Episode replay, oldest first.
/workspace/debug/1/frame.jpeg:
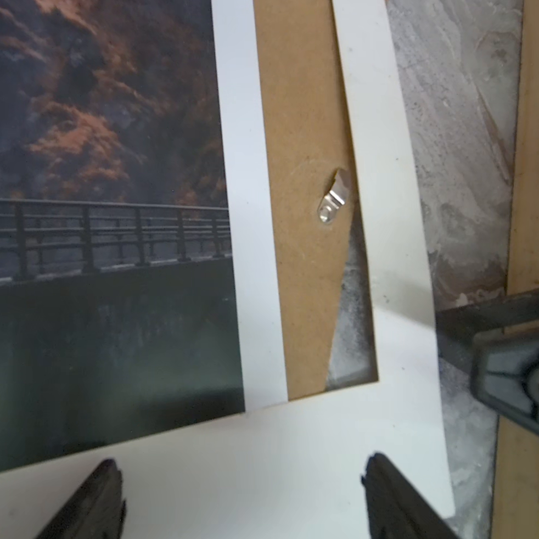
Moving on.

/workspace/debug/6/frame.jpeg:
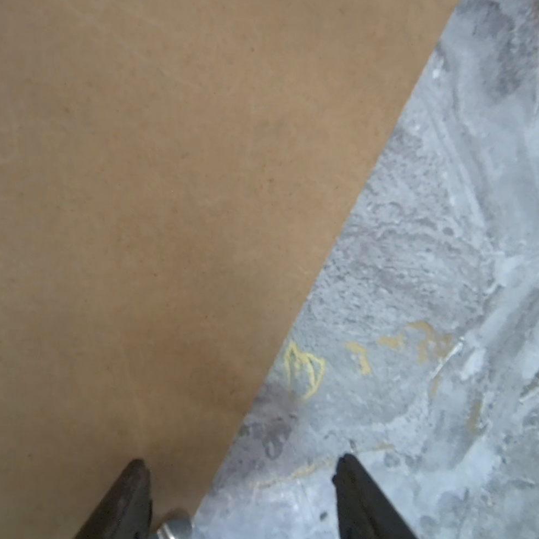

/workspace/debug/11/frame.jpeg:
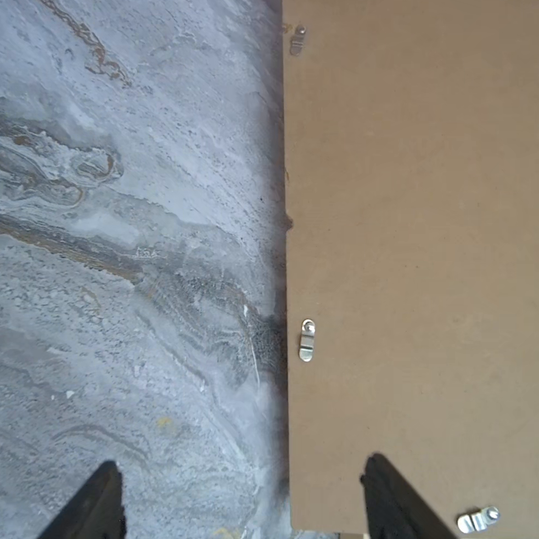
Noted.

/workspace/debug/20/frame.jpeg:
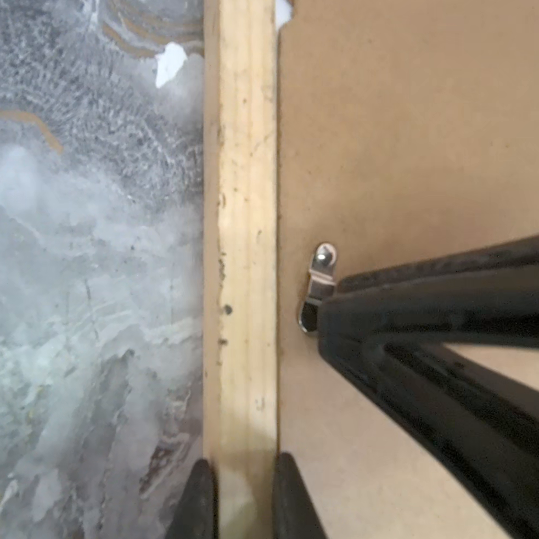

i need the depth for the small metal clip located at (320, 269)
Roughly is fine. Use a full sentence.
The depth of the small metal clip located at (320, 269) is 4 inches.

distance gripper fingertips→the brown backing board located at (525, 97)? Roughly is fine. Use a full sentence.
The Euclidean distance from the gripper fingertips to the brown backing board located at (525, 97) is 6 inches.

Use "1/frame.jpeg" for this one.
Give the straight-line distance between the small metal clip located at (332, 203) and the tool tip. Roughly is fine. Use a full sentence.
The gap from the gripper tips to the small metal clip located at (332, 203) is around 4 inches.

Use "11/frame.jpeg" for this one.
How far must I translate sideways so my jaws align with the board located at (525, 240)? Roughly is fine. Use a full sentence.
Taken left-right from the claw, the board located at (525, 240) is located 7 inches to the right.

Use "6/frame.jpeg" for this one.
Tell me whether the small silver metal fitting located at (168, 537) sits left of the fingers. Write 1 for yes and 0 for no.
1

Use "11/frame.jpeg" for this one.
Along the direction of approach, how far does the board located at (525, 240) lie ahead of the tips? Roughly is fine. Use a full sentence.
The axial distance from the jaws to the board located at (525, 240) is 6 inches.

